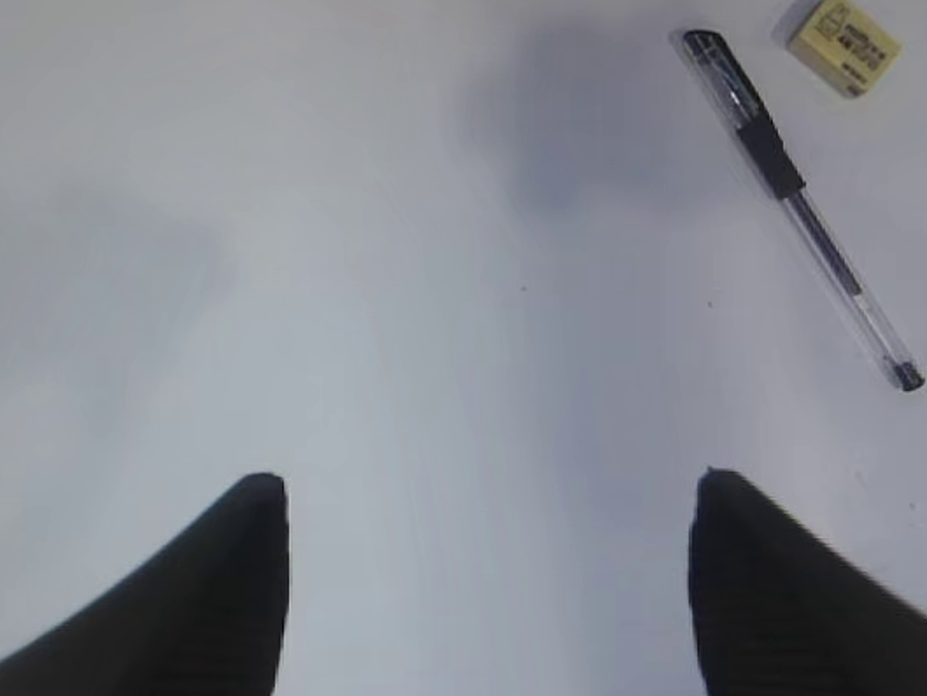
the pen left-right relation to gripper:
Right
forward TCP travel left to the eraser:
21.8cm
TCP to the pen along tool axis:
20.5cm
